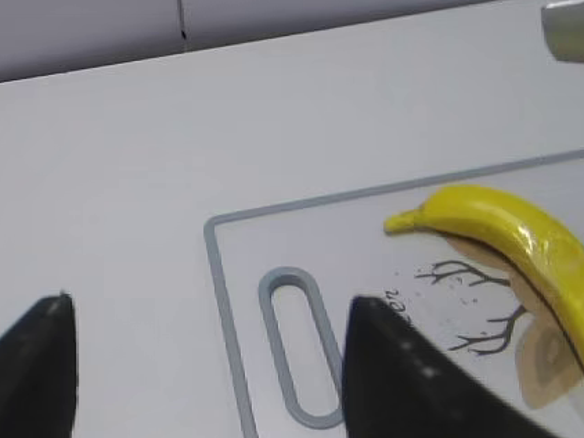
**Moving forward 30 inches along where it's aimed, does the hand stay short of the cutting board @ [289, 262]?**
no

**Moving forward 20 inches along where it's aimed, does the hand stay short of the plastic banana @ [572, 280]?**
no

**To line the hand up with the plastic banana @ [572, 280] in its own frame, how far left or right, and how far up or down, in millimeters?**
right 219 millimeters; down 132 millimeters

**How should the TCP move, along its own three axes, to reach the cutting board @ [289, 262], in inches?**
right 2.4 inches; down 6.2 inches; forward 12.7 inches

